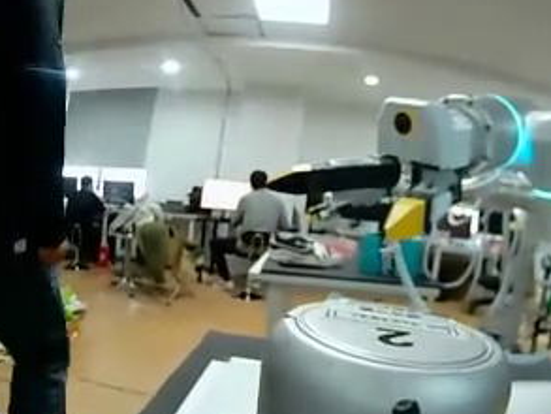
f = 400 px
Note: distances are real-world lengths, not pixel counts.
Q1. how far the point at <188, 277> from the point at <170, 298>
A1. ~0.6m

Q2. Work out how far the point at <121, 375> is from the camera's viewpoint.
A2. ~1.9m

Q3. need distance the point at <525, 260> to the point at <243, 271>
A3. ~2.9m

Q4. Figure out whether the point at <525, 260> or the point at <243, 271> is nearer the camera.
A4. The point at <525, 260>

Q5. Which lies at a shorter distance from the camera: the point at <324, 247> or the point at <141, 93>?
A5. The point at <324, 247>

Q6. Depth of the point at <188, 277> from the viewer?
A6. ~4.2m

